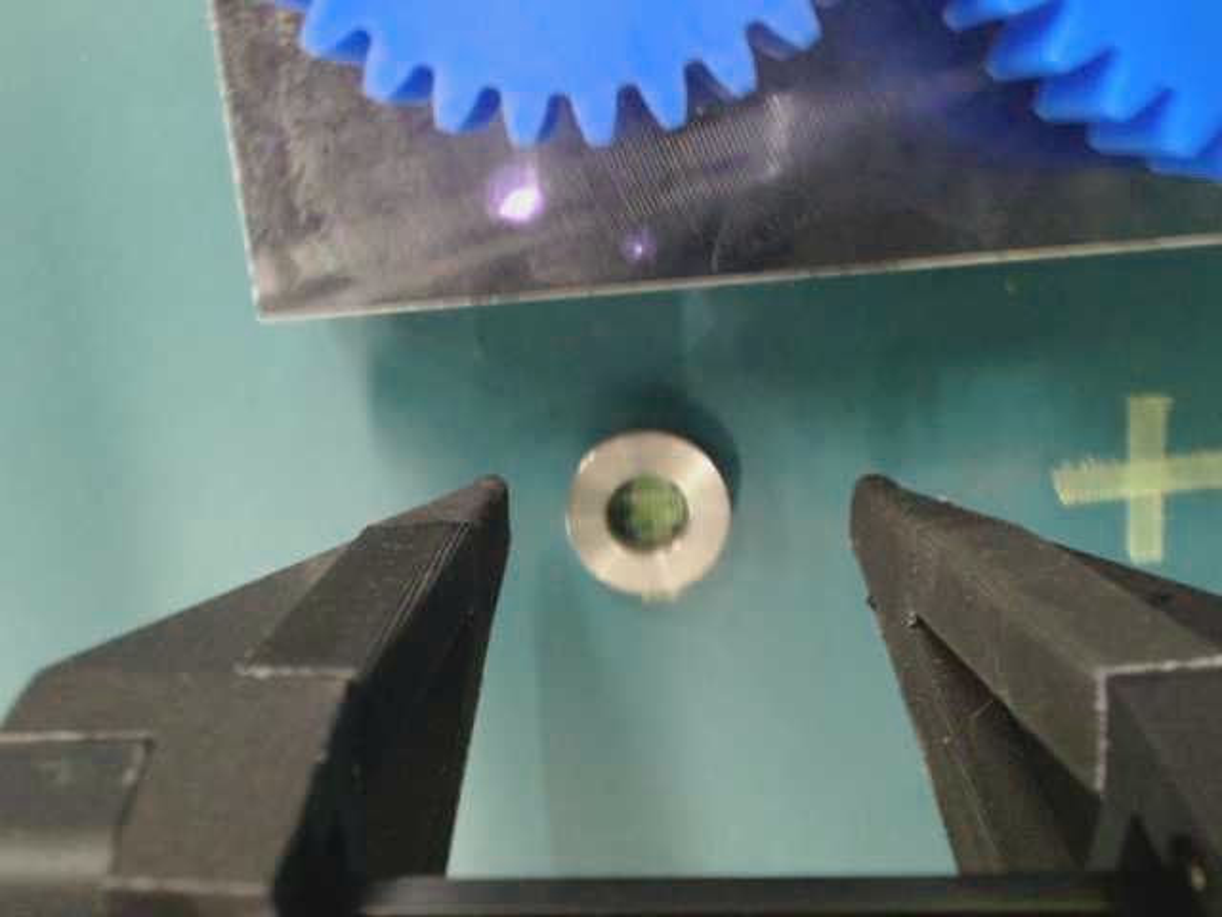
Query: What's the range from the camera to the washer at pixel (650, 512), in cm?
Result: Roughly 18.3 centimetres.
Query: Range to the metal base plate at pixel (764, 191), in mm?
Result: Roughly 148 millimetres.
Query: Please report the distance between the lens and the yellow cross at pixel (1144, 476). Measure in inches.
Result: Roughly 7.1 inches.
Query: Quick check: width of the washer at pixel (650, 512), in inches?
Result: Roughly 0.9 inches.
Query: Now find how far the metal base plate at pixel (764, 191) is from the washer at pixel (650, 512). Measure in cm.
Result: Roughly 5.4 centimetres.
